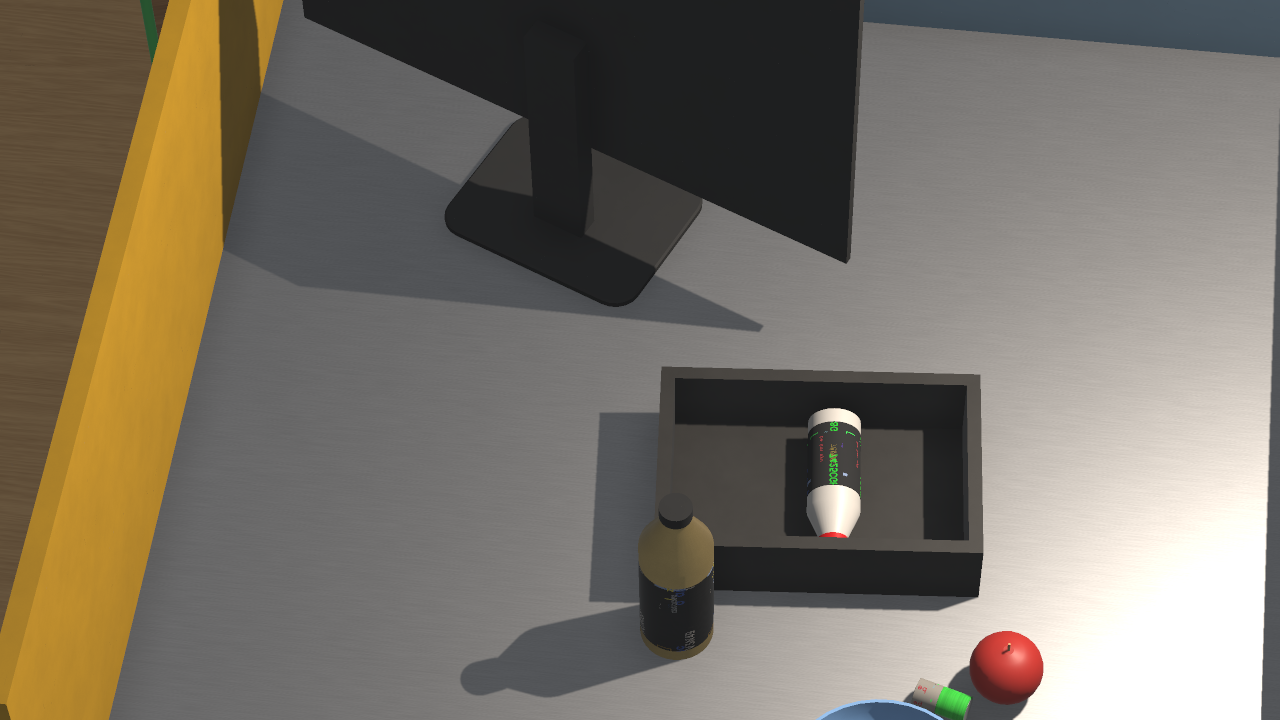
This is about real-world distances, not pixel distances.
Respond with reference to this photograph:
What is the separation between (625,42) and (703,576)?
1.672 ft

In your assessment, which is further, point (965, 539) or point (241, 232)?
point (241, 232)

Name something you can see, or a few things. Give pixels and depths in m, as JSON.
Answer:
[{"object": "battery", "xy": [941, 700], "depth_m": 3.316}, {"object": "bottle", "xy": [676, 581], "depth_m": 3.265}]

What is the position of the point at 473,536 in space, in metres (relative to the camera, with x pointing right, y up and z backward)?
(-0.156, -0.165, -3.455)

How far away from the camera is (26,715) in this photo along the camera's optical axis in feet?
9.955

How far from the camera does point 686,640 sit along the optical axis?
3347 mm

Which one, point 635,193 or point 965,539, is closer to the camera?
point 965,539

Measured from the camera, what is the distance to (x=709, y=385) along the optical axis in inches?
136.80

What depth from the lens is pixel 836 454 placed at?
3.440 metres

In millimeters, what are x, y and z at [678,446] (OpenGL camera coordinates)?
(37, -82, -3509)

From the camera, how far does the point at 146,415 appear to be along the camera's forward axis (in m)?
3.382

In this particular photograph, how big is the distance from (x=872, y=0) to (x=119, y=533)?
1003 mm

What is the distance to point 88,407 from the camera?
3.151 metres

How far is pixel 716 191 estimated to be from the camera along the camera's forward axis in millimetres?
3512

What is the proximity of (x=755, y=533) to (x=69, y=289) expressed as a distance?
1284 millimetres

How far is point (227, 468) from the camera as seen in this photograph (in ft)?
11.497

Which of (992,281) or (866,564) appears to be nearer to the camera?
(866,564)

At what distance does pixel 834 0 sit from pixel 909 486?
520mm
